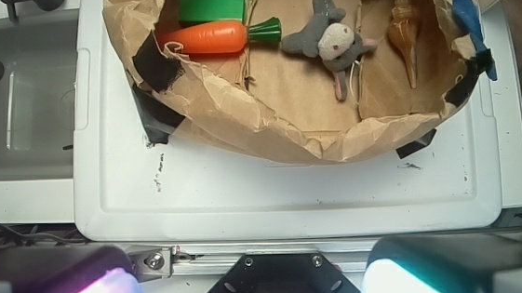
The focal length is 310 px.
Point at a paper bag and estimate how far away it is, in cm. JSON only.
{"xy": [265, 128], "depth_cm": 16.8}
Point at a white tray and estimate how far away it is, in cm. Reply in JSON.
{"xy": [284, 199], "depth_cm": 28.5}
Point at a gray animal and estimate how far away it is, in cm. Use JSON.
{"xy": [329, 43], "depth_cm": 25.2}
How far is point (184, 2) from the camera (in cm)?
28.9
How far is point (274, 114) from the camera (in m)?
0.170
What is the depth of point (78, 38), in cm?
31.3
